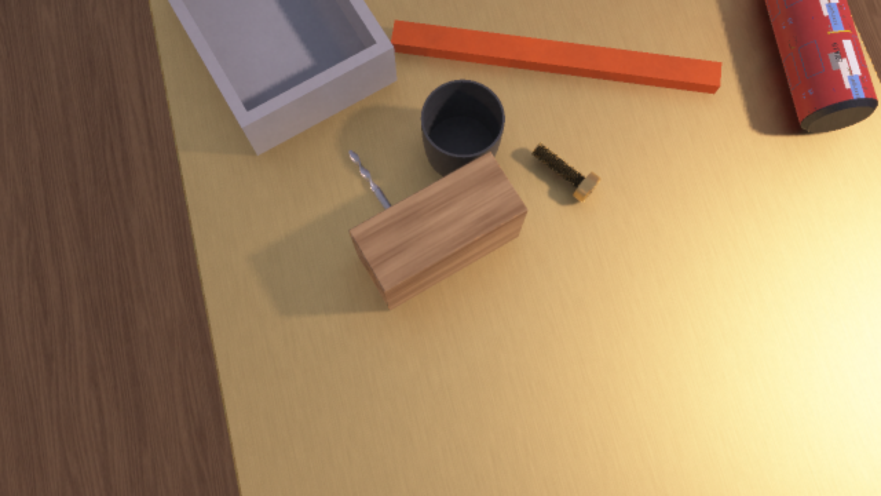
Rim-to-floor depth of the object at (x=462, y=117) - 5.3 cm
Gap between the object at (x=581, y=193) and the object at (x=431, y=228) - 4.0 cm
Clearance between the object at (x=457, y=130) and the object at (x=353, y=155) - 4.1 cm
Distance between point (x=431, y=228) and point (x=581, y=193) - 12.6 cm
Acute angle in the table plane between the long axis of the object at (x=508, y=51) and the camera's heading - 83 degrees
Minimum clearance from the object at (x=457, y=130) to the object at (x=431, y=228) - 0.4 cm
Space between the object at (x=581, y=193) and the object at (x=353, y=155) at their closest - 10.9 cm
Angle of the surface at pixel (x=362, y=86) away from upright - 0 degrees
